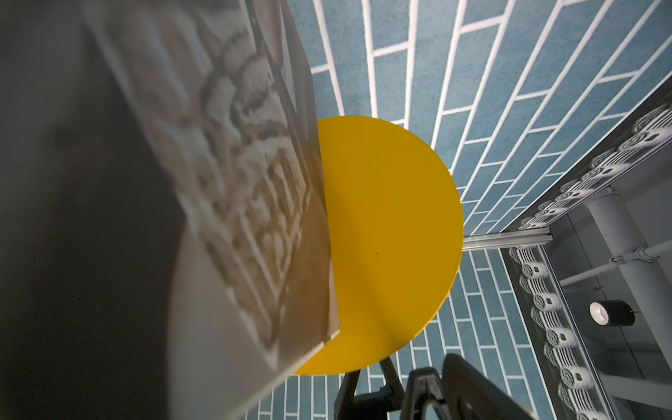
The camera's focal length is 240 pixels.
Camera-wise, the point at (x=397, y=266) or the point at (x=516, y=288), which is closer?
point at (x=397, y=266)

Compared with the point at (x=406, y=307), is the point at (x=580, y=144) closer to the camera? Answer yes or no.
no

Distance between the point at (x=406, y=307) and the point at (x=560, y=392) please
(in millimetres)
700

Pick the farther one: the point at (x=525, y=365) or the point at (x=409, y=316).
point at (x=525, y=365)

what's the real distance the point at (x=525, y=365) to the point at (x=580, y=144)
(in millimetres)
492

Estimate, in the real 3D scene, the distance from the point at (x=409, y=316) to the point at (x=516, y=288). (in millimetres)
696

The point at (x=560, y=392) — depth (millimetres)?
539

